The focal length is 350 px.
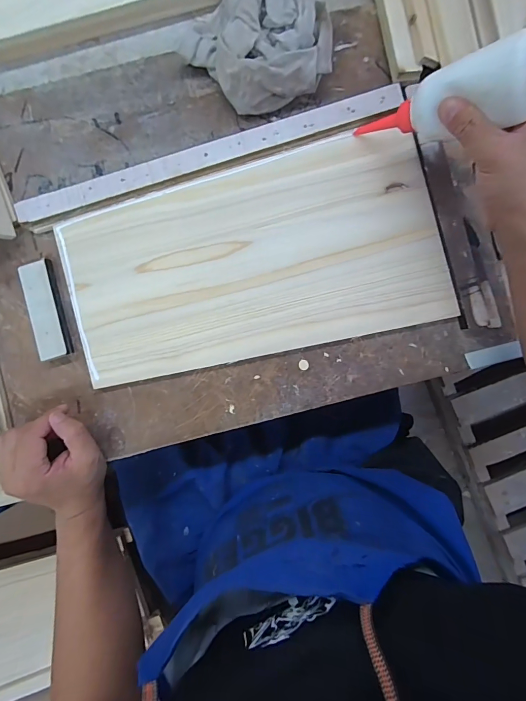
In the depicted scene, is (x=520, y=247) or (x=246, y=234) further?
(x=246, y=234)

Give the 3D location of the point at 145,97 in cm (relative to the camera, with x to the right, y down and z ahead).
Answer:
(-13.9, -30.0, 41.1)

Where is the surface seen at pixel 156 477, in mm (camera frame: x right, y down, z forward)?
(-162, 193, 528)

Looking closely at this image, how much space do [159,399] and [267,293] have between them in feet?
0.583

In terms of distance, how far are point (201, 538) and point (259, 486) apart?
0.106 meters

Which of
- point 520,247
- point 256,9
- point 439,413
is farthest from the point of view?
point 439,413

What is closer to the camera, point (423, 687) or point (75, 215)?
point (423, 687)

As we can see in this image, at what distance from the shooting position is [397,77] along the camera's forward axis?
0.396 meters

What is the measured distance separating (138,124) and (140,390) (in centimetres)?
31.5

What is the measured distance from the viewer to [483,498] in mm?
1036

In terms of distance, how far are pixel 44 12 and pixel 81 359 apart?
1.359 ft

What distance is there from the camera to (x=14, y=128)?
16.27 inches

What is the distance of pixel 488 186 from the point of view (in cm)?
31.0

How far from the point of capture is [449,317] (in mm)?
404

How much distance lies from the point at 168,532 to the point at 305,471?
22.3 cm

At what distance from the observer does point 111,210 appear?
39.8 cm

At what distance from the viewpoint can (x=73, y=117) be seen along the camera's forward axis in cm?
41.1

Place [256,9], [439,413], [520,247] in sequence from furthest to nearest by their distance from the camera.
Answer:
[439,413], [256,9], [520,247]

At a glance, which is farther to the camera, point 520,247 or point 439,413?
point 439,413

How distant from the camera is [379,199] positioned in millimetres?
399

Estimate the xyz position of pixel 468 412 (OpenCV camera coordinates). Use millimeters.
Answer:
(588, 176, 992)

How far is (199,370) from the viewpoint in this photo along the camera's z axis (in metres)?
0.408

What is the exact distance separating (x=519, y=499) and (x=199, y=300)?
1093 millimetres
